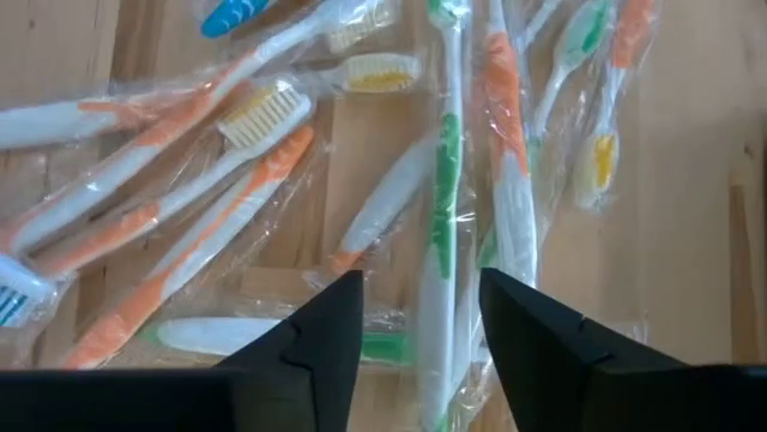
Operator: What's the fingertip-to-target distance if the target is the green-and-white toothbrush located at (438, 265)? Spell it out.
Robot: Three centimetres
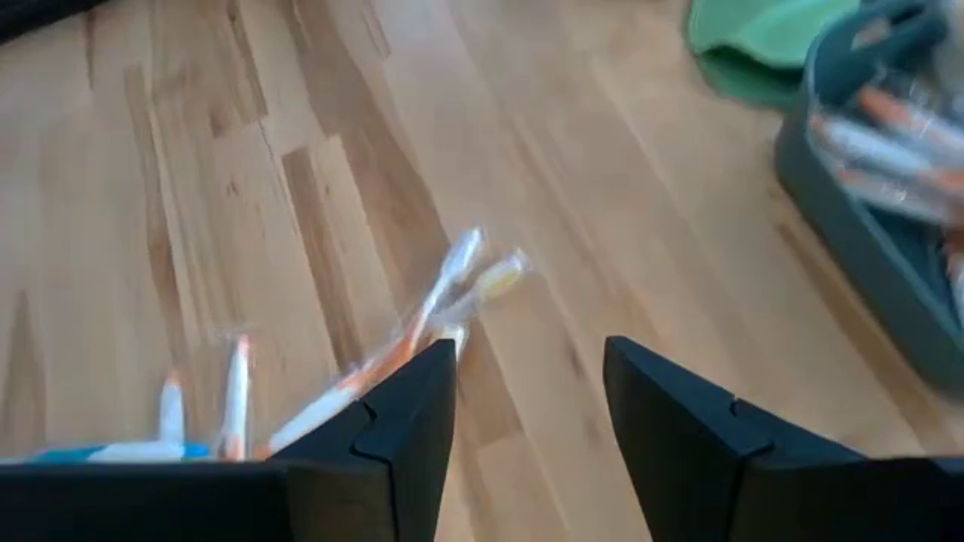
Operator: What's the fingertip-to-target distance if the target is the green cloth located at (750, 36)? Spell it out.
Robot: Twenty-nine centimetres
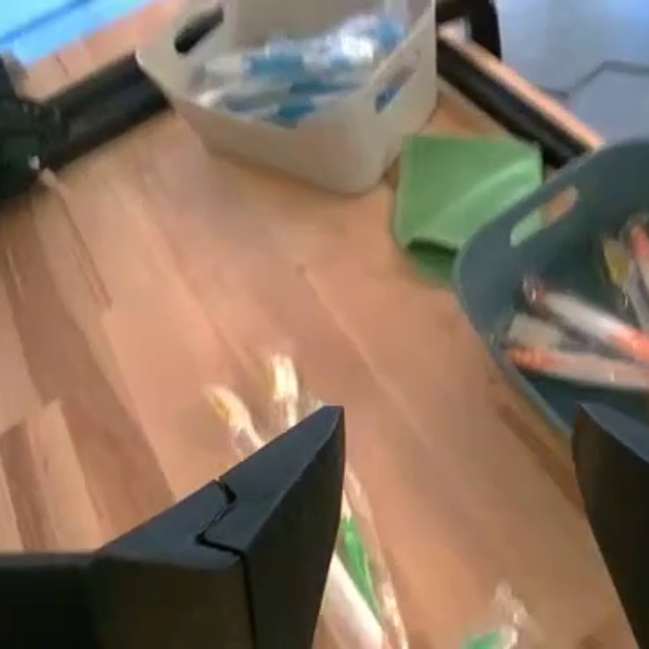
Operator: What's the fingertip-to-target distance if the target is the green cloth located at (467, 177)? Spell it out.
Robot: Thirty-one centimetres
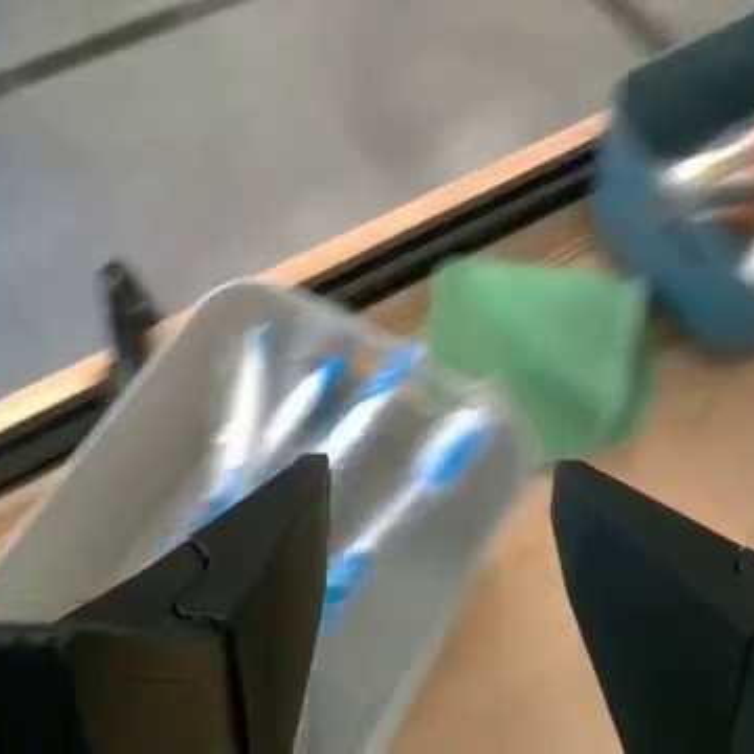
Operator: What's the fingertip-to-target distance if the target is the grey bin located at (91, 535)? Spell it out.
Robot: Eighteen centimetres
